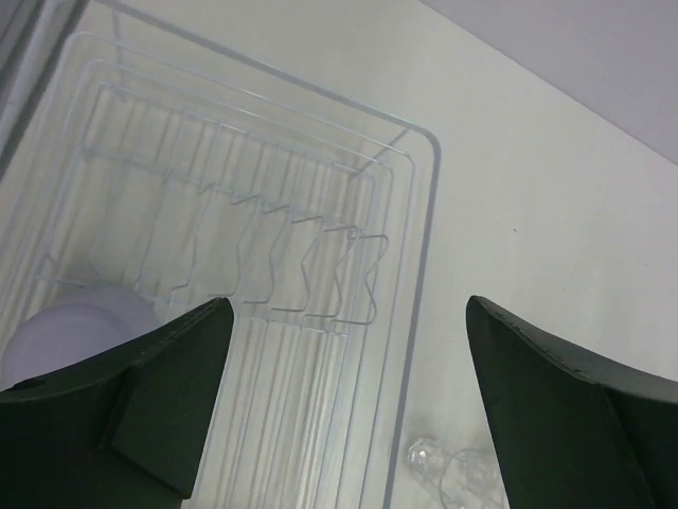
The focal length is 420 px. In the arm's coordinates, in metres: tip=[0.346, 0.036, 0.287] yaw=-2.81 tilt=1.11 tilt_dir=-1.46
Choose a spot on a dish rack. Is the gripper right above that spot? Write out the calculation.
Dish rack: at (189, 175)
Where the gripper would land: (236, 324)
Gap right in the picture ≈ -0.053 m
Gap up in the picture ≈ 0.139 m
Picture right, in the arm's axes = (cos(yaw), sin(yaw)) = (cos(-2.81), sin(-2.81)) = (-0.946, -0.326)
Picture up, in the arm's axes = (-sin(yaw), cos(yaw)) = (0.326, -0.946)
Move = gap right * picture right + gap up * picture up = -0.053 * (-0.946, -0.326) + 0.139 * (0.326, -0.946) = (0.095, -0.114) m
New position = tip + move = (0.346, 0.036) + (0.095, -0.114) = (0.441, -0.078) m
Length of the move = sqrt(0.095^2 + (-0.114)^2) = 0.148 m
Lined up (within 0.02 m)? 0.148 >= 0.02, so no
